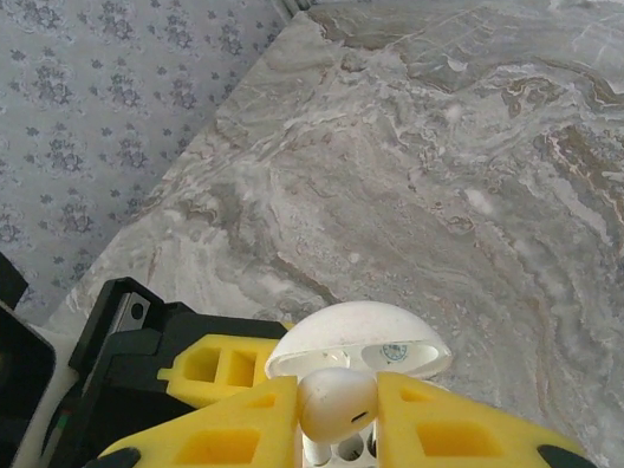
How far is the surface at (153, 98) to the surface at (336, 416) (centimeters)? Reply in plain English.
Measured point to point, the surface at (153, 98) and the surface at (336, 416) are 65.9 centimeters apart.
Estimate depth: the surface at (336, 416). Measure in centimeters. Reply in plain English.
The surface at (336, 416) is at a depth of 8.8 centimeters.
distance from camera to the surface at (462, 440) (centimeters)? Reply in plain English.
The range from the camera to the surface at (462, 440) is 7.1 centimeters.
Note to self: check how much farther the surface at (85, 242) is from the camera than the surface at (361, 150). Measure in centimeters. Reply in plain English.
In this image, the surface at (85, 242) is behind the surface at (361, 150) by roughly 18.2 centimeters.
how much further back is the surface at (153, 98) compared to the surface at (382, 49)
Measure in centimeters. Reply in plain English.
The difference in camera distance, the surface at (153, 98) minus the surface at (382, 49), is 10.8 centimeters.
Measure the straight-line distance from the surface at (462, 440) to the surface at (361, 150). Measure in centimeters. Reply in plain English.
A straight line from the surface at (462, 440) to the surface at (361, 150) would be 42.0 centimeters long.
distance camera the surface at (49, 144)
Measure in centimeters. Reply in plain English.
From the look of it, the surface at (49, 144) is 59.1 centimeters from the camera.
